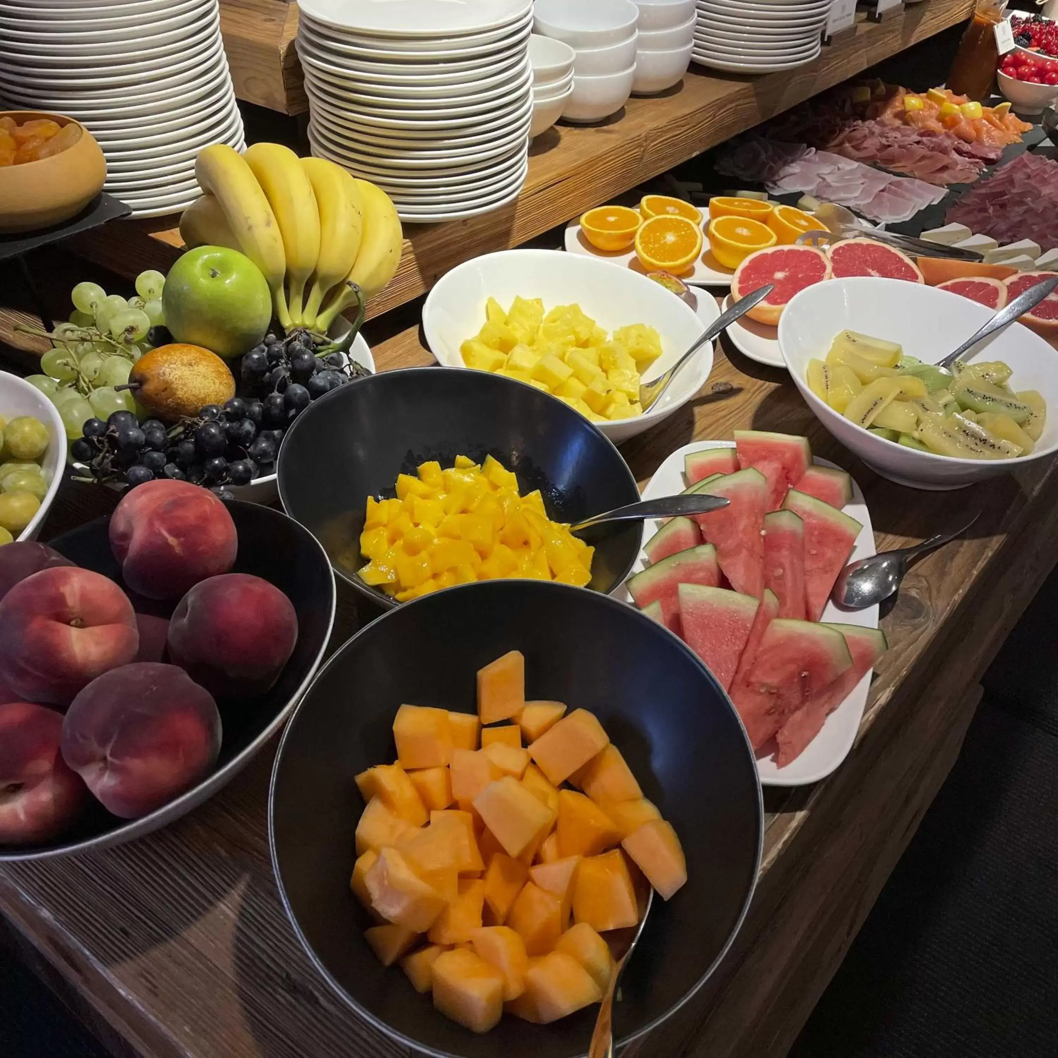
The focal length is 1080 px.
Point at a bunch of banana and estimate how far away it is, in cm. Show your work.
Position in the image: (296, 227)
Edges: (195, 170), (389, 278)
Size in the image = √((389 − 195)² + (278 − 170)²) = 222 px
True size ≈ 17.0 cm
Distance from the camera = focal length × true size ÷ size in the image = 1080 × 17.0 ÷ 222 = 82.7 cm
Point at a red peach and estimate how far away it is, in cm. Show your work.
Position in the image: (142, 736)
Edges: (75, 768), (212, 701)
Size in the image = √((212 − 75)² + (768 − 701)²) = 153 px
True size ≈ 7.5 cm
Distance from the camera = focal length × true size ÷ size in the image = 1080 × 7.5 ÷ 153 = 52.9 cm
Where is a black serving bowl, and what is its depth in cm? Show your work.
Position in the image: (447, 431)
Edges: (281, 447), (631, 472)
Size in the image = √((631 − 281)² + (472 − 447)²) = 351 px
True size ≈ 25.1 cm
Distance from the camera = focal length × true size ÷ size in the image = 1080 × 25.1 ÷ 351 = 77.2 cm
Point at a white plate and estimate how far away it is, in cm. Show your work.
Position in the image: (854, 705)
Edges: (701, 441), (844, 755)
Size in the image = √((844 − 701)² + (755 − 441)²) = 345 px
True size ≈ 21.9 cm
Distance from the camera = focal length × true size ÷ size in the image = 1080 × 21.9 ÷ 345 = 68.6 cm
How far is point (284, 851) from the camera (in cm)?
55.6
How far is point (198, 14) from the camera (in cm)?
86.7
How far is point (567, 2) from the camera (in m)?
1.202
